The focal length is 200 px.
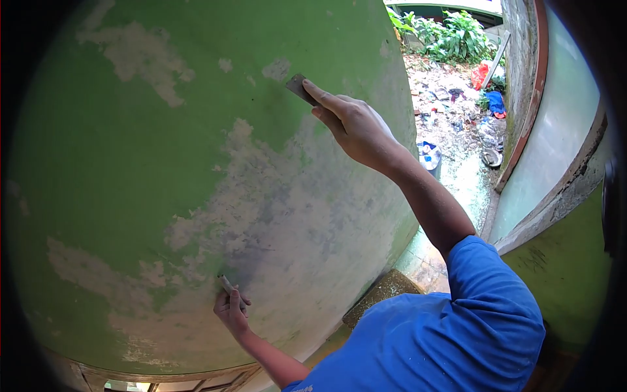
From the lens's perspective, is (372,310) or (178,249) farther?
(372,310)

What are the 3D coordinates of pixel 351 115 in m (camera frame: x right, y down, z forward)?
(0.050, -0.113, 0.231)

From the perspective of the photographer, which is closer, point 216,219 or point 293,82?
point 293,82

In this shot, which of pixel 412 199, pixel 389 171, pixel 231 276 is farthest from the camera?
pixel 231 276

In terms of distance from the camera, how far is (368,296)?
129.0 centimetres

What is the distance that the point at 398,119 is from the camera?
53.7 cm

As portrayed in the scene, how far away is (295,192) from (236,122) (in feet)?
0.624

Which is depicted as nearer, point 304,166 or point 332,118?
point 332,118

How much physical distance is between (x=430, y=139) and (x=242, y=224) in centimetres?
232.2

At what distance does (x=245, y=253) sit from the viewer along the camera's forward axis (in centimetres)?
38.7

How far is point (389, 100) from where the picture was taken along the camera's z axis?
0.450 m

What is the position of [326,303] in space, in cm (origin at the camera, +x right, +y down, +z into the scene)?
(6.8, 46.1, 87.2)

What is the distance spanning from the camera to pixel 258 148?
297 mm

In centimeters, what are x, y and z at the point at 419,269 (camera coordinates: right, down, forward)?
(92.4, 54.3, 147.6)

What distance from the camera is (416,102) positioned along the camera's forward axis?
2.243m

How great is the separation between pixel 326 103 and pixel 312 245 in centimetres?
38.5

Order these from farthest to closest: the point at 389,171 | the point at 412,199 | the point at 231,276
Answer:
the point at 231,276
the point at 412,199
the point at 389,171

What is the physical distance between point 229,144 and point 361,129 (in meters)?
0.182

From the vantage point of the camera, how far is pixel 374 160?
247 millimetres

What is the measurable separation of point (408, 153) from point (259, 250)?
13.21 inches

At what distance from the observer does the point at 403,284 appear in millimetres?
1224

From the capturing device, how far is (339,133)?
0.836 feet

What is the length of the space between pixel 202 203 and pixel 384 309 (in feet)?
1.412
